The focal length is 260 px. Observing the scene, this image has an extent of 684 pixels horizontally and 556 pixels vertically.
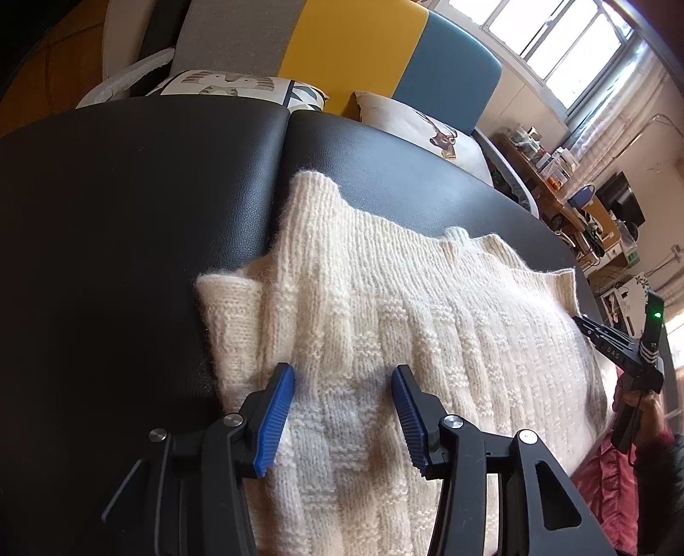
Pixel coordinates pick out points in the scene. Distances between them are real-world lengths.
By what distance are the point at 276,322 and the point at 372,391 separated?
60 mm

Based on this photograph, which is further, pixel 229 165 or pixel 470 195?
pixel 470 195

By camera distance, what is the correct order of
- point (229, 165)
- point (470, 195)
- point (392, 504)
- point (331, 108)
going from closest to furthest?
point (392, 504) → point (229, 165) → point (470, 195) → point (331, 108)

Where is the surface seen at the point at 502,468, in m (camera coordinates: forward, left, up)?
(0.063, -0.055, -0.057)

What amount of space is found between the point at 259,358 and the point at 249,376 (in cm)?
1.1

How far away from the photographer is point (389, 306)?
0.159 m

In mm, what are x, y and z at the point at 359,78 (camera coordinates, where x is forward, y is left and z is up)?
(625, -59, 711)

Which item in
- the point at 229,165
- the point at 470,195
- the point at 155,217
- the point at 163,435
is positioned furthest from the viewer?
the point at 470,195

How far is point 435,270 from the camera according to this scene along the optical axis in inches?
7.73

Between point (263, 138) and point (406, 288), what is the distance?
0.232 meters

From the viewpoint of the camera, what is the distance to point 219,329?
12.7 centimetres

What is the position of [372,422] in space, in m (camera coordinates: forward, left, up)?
(0.119, -0.016, -0.060)

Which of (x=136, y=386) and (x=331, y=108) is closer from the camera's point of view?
(x=136, y=386)

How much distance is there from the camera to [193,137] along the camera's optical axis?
0.212 metres

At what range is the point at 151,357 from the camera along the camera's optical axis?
0.394 feet

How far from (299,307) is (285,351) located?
0.024m

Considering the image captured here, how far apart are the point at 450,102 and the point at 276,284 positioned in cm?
100.5

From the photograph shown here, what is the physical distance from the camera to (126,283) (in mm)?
130

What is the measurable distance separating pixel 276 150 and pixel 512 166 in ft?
4.732

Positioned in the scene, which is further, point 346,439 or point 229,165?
point 229,165

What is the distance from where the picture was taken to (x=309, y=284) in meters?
0.142

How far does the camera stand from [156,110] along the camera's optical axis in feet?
0.711

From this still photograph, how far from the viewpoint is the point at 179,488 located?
0.053 meters

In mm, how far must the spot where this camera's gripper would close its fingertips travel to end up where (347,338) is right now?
16

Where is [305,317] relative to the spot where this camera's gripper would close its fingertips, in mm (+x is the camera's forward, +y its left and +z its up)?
(4, 18, 26)

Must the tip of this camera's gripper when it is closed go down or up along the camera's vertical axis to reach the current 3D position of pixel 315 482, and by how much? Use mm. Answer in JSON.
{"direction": "down", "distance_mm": 46}

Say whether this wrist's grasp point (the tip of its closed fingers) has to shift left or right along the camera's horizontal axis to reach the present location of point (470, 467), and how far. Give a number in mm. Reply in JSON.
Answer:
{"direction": "right", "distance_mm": 36}
